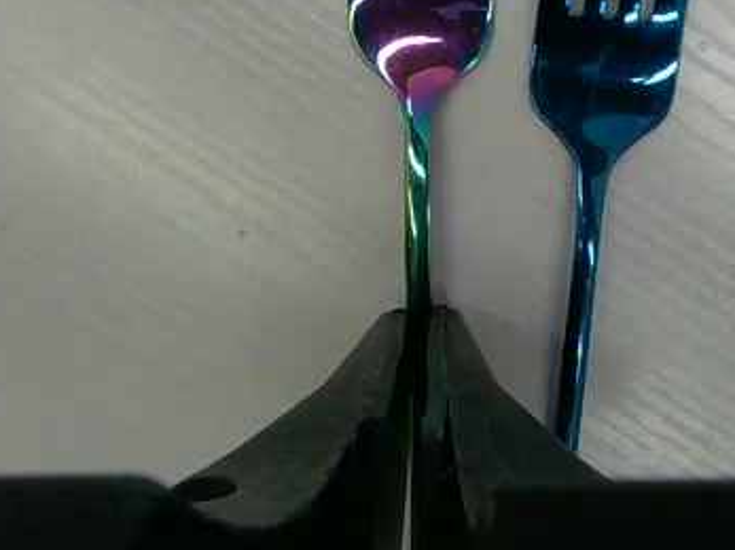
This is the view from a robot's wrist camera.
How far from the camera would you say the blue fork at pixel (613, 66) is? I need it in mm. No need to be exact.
128 millimeters
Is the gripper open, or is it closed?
The gripper is closed around the handle of an iridescent utensil.
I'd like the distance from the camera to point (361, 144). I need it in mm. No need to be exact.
144 millimeters
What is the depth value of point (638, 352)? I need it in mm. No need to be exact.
146 millimeters
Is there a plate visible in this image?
No, there is not.
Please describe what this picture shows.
A dark gripper holds the handle of a shiny purple and green utensil, beside a metallic blue fork on a pale surface with a faint grain.
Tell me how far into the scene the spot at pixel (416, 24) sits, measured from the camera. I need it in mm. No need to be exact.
131 millimeters
